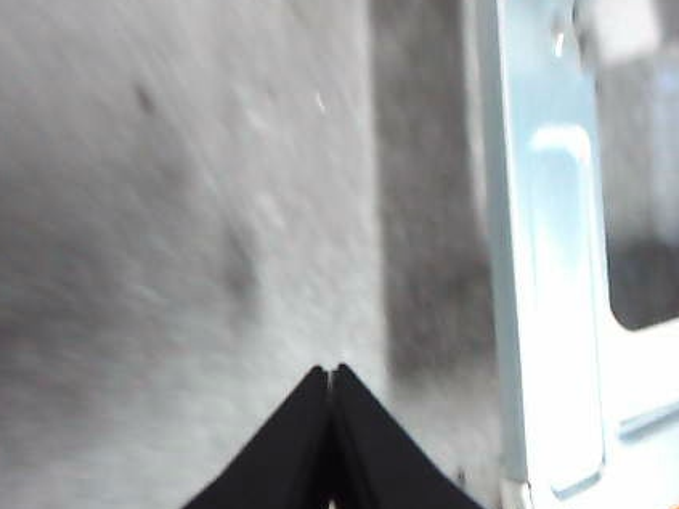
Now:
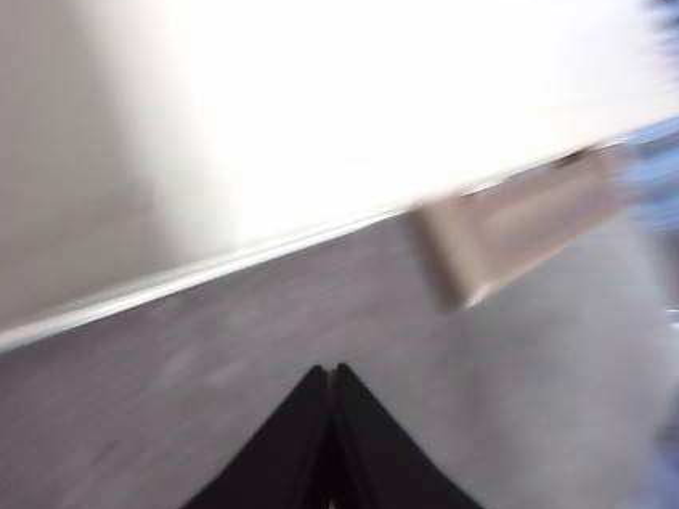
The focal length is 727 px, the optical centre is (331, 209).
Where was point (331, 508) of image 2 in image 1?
on the gripper
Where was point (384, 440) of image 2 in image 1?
on the gripper
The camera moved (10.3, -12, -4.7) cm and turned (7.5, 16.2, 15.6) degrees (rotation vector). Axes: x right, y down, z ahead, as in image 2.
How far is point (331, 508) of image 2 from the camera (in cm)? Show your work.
In image 1: it moves with the camera, so can't triangulate
Estimated depth ≈ 11.4 cm
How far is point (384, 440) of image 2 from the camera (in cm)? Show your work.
In image 1: it moves with the camera, so can't triangulate
Estimated depth ≈ 9.3 cm
